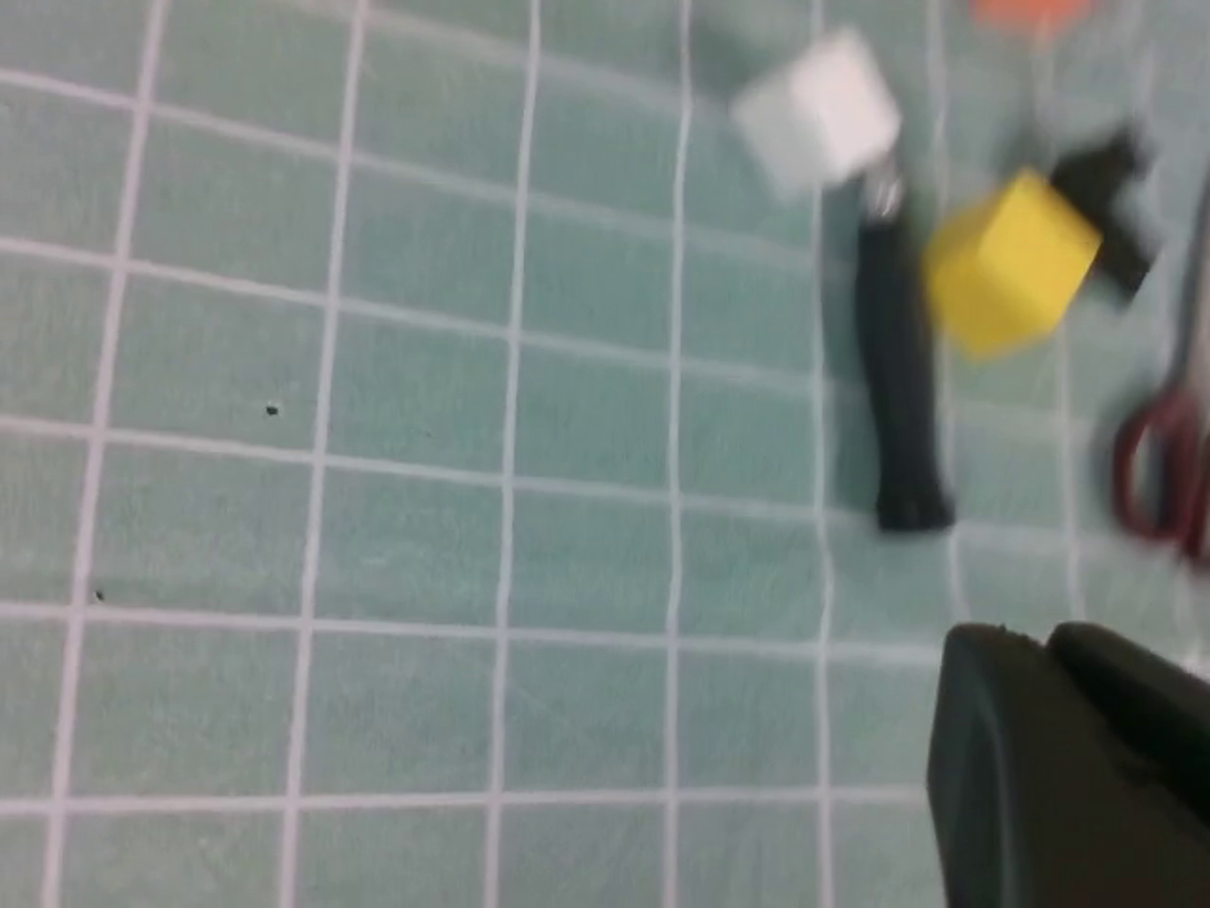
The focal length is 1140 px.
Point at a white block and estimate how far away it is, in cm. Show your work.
Position in the image: (815, 110)
Opposite edges: (752, 156), (883, 81)
Size in the image = √((883 - 752)² + (156 - 81)²) = 151 px
True size ≈ 4.4 cm
Depth = focal length · true size / size in the image = 1140 · 4.4 / 151 = 33.2 cm
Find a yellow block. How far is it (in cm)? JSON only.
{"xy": [1008, 265], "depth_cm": 34.5}
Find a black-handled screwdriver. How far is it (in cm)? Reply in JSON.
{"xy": [897, 377], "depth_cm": 33.6}
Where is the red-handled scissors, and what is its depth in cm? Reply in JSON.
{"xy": [1163, 454], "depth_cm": 39.7}
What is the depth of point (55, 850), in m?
0.251
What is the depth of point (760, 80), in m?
0.362
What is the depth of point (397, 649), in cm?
28.7
